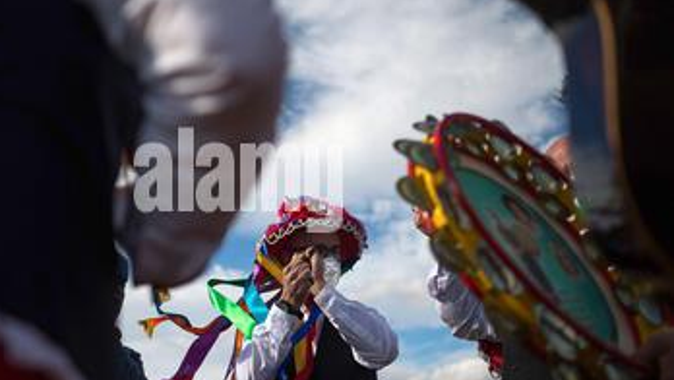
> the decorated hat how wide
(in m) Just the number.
0.31
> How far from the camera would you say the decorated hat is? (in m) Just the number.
4.36
